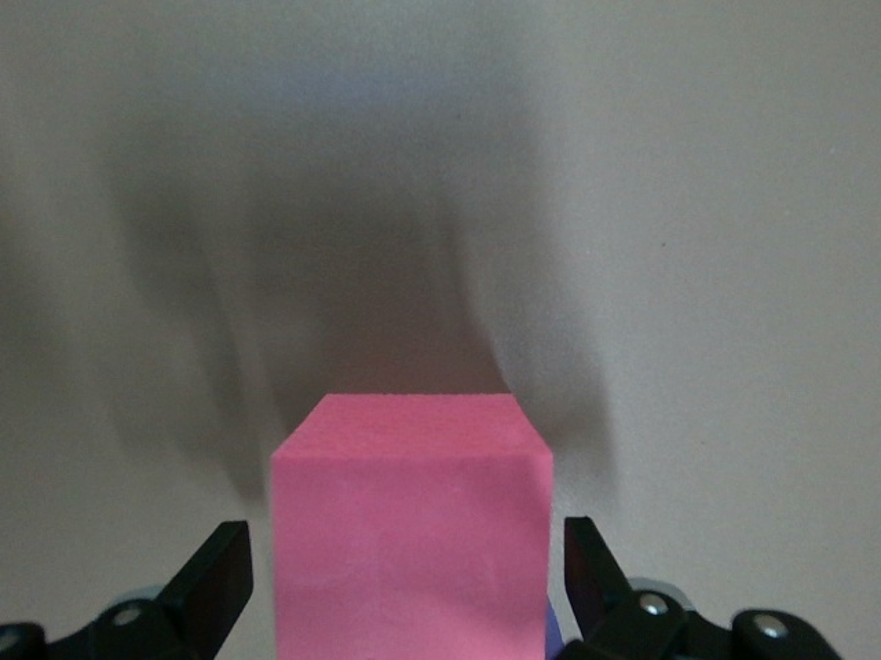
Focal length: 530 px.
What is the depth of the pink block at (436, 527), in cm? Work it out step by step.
Actual size ≈ 5.5 cm
Edge pixels: (274, 527), (548, 527)
Apparent size = 548 − 274 = 274 px
Distance from the camera = focal length × actual size / apparent size = 530 × 5.5 / 274 = 10.6 cm
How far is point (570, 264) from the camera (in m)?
0.164
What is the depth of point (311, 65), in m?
0.155
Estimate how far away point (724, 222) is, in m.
0.163
